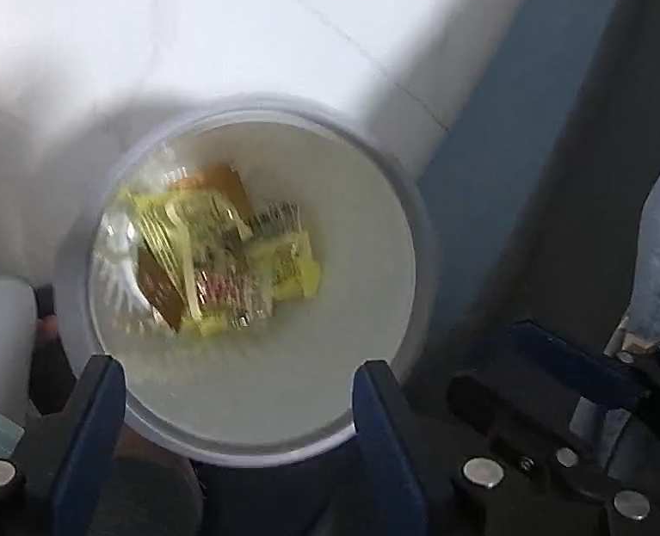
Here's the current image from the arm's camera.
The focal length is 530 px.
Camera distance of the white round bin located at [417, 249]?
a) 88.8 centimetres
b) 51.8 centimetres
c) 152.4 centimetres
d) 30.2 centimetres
d
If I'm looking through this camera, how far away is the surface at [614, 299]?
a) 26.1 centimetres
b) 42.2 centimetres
a
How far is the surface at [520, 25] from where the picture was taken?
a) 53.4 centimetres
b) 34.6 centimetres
a
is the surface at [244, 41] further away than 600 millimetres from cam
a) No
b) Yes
a
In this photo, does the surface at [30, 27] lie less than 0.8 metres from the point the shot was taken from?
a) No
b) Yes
b
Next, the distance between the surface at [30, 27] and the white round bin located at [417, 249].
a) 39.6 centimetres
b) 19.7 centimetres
a
